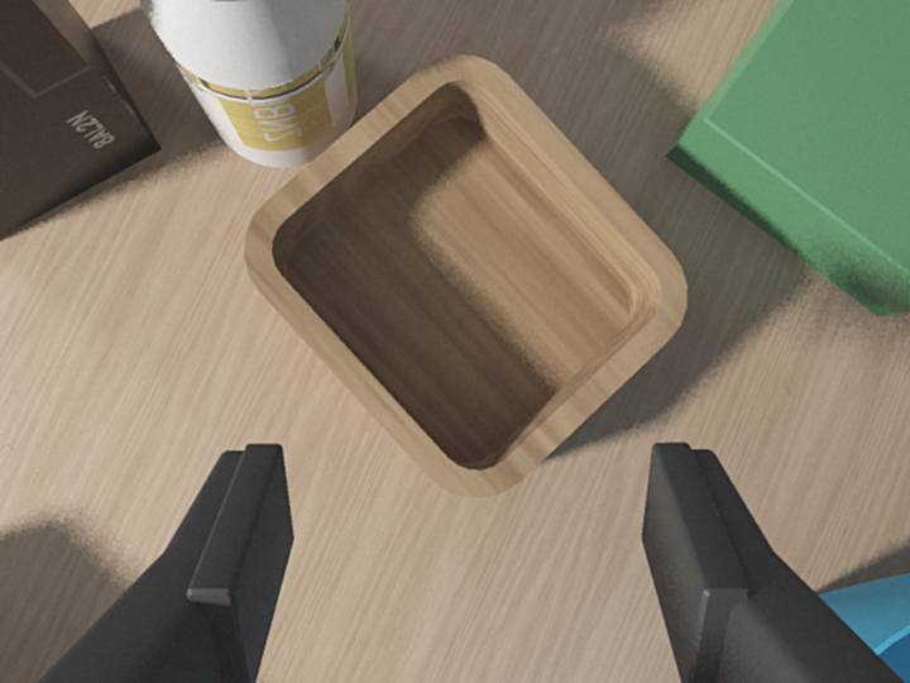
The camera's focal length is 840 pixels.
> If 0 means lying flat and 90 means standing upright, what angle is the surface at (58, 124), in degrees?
90 deg
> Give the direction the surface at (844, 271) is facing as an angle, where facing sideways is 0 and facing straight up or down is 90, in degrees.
0 deg
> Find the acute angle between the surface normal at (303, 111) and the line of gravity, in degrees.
90 deg
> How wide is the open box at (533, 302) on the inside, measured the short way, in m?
0.069m
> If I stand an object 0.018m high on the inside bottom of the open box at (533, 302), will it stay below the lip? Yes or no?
yes
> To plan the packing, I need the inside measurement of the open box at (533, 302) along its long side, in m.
0.078m
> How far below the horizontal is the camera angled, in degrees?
84 deg
